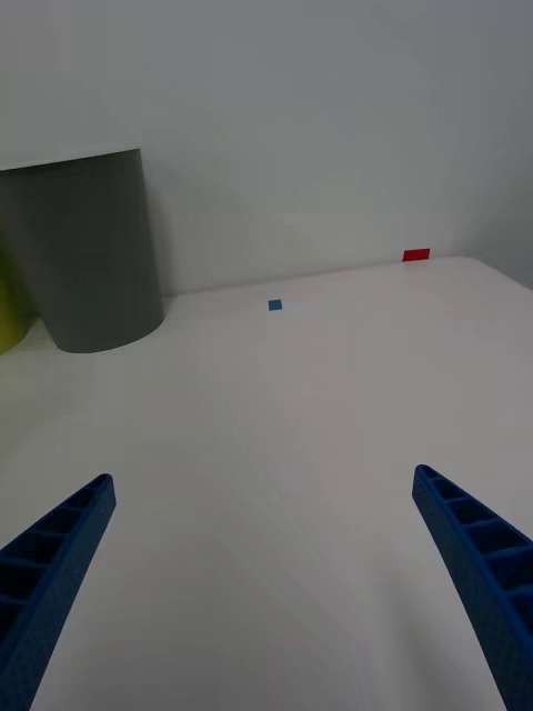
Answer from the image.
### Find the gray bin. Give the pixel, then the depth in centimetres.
81,250, 52.1 centimeters

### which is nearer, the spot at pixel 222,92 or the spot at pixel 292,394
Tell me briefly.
the spot at pixel 292,394

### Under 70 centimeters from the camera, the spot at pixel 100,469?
Yes

